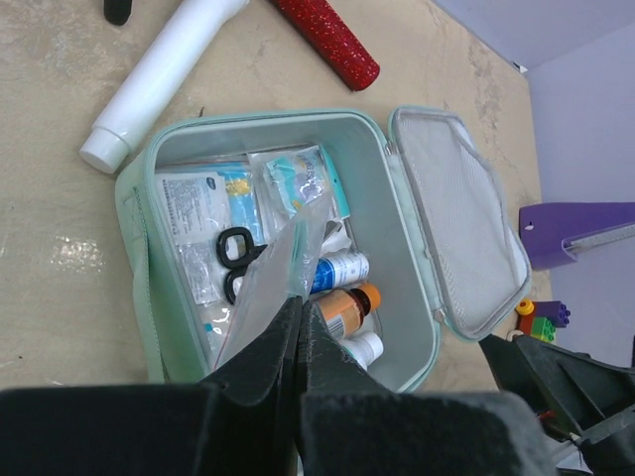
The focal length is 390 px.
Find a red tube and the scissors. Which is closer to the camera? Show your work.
Red tube: pixel (314, 19), depth ≈ 40.3 cm
Scissors: pixel (236, 267), depth ≈ 29.4 cm
Compare the depths: 29.4 < 40.3
Closer: scissors
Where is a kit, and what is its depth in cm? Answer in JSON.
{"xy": [415, 208], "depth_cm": 37.2}
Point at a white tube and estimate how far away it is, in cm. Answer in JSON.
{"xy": [144, 94], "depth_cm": 27.9}
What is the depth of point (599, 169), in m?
0.749
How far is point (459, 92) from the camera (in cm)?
64.2
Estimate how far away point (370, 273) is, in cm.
40.1
